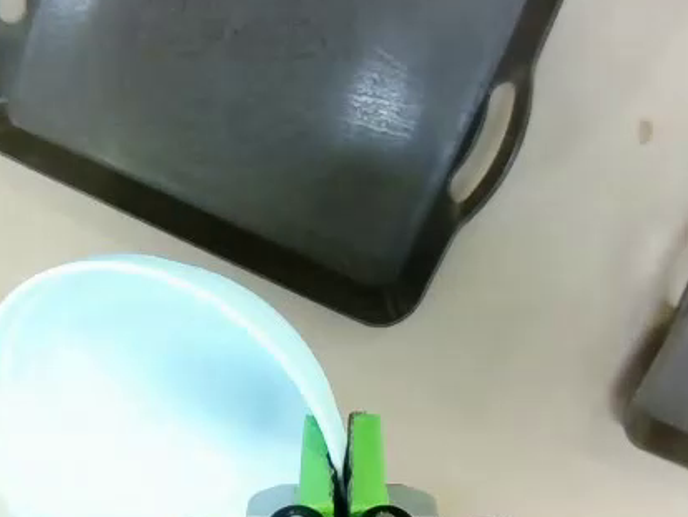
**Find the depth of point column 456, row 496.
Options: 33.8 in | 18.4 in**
18.4 in

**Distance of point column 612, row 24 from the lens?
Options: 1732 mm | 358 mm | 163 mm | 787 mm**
358 mm

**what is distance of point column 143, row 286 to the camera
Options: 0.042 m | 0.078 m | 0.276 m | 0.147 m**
0.147 m

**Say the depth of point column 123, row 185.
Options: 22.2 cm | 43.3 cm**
43.3 cm

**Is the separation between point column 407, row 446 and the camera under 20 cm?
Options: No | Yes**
No

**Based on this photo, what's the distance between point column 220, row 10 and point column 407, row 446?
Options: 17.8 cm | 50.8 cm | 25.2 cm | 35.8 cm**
35.8 cm

